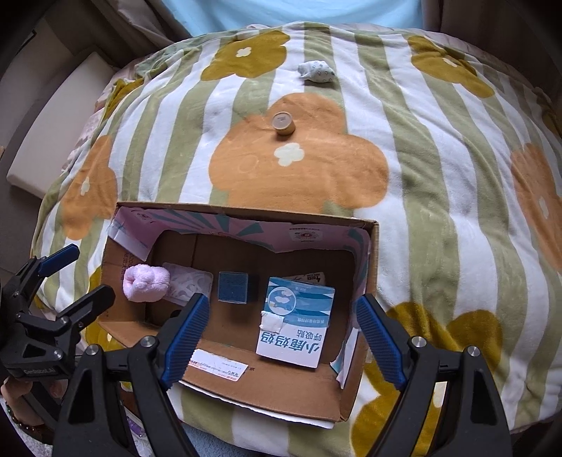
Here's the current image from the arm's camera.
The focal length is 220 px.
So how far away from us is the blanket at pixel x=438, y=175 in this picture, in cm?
23.3

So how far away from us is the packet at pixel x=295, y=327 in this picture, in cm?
19.9

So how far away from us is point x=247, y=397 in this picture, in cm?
14.8

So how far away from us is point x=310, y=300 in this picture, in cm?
20.0

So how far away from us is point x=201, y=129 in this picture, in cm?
37.4

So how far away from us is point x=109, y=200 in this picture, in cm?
39.0

